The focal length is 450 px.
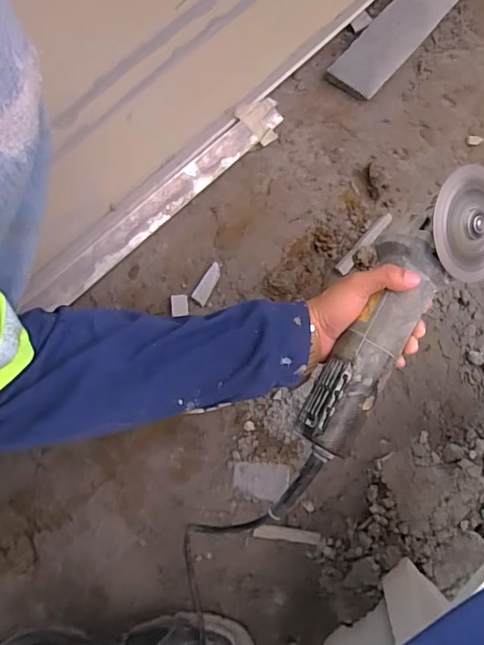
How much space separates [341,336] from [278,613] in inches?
14.26

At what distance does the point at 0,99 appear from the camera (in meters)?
0.250

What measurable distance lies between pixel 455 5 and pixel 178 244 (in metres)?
0.568

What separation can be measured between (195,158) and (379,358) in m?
0.400

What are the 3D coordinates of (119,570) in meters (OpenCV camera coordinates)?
(-0.125, 0.279, 0.626)

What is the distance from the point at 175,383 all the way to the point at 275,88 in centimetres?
49.7

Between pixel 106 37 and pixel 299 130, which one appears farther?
pixel 299 130

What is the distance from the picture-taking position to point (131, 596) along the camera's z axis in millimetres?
621

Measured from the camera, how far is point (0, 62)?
238 millimetres

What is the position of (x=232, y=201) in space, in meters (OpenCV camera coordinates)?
(-0.004, -0.179, 0.646)

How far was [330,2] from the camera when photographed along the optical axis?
1.983ft

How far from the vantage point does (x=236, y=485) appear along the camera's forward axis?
23.81 inches

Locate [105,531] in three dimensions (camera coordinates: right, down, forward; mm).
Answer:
(-142, 234, 625)

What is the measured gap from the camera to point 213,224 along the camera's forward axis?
2.126 feet

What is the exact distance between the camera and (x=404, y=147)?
0.609 meters

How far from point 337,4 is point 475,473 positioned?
68.2cm

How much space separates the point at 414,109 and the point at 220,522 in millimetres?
620

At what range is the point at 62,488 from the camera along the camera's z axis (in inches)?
25.51

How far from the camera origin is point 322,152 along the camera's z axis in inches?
25.06

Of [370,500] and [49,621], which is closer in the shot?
[370,500]
